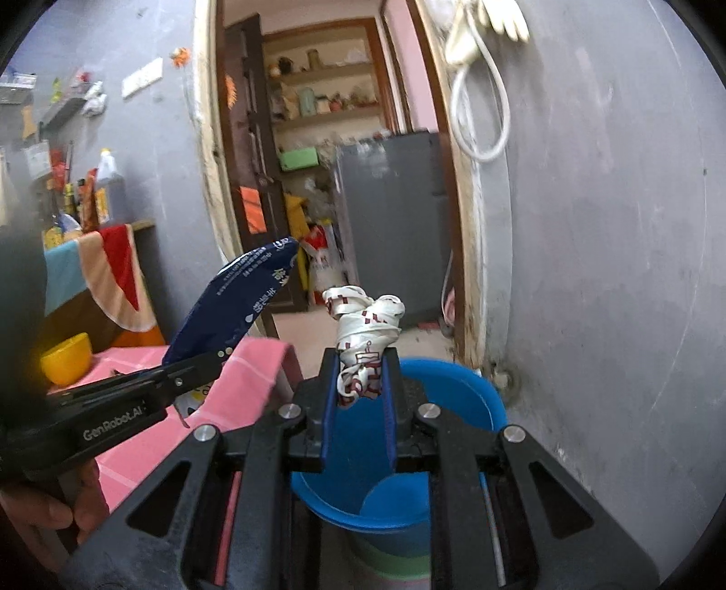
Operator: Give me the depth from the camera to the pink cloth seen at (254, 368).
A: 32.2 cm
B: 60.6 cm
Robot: A
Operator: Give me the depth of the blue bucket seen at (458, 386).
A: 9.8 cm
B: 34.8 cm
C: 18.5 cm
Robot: B
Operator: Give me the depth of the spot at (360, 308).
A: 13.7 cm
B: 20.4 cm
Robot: A
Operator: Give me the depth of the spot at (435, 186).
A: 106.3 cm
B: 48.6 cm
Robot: A
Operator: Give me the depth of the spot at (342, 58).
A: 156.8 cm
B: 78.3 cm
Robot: A
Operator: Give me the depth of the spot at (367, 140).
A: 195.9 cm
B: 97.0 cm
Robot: B
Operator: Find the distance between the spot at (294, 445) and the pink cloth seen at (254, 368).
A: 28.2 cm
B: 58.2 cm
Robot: A
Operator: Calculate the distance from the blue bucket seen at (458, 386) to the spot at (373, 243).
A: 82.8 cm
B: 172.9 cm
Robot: A
